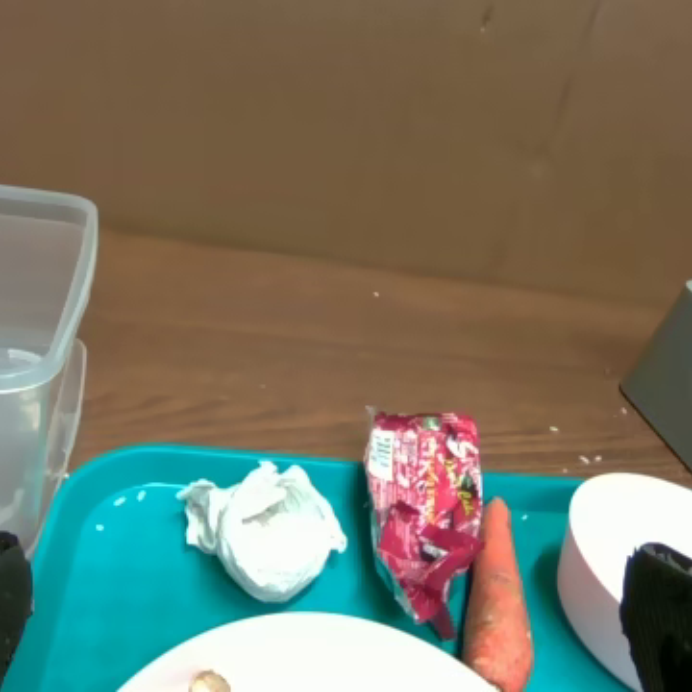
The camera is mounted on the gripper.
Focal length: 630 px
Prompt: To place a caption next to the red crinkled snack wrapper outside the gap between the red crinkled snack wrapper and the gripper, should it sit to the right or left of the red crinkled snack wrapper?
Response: Right.

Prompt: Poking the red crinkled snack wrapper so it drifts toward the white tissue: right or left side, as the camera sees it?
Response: Right.

